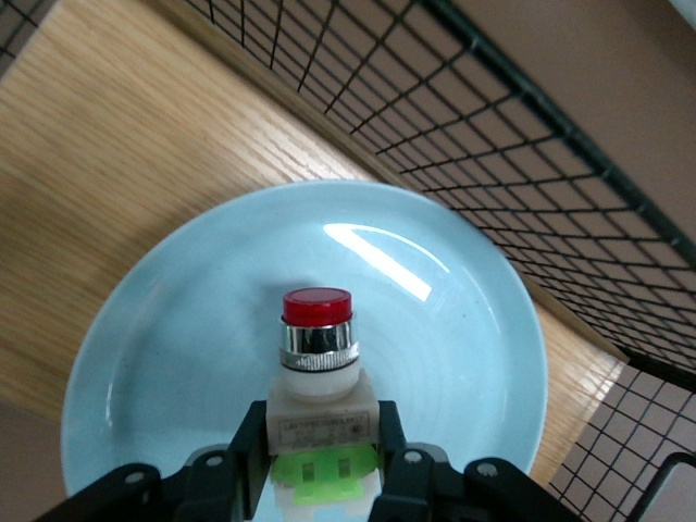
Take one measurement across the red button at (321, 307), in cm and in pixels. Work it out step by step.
Physical span ≈ 2.2 cm
Edges: (284, 307), (350, 307)
Apparent span = 350 - 284 = 66 px
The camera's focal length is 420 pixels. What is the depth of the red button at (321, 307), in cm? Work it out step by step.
Depth = focal length · physical span / apparent span = 420 · 2.2 / 66 = 14.0 cm
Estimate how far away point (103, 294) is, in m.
0.15
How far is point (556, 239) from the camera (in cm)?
13.9
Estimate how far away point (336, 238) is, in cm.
16.5
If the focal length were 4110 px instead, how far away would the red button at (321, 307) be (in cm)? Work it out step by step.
Depth = focal length · physical span / apparent span = 4110 · 2.2 / 66 = 137.0 cm
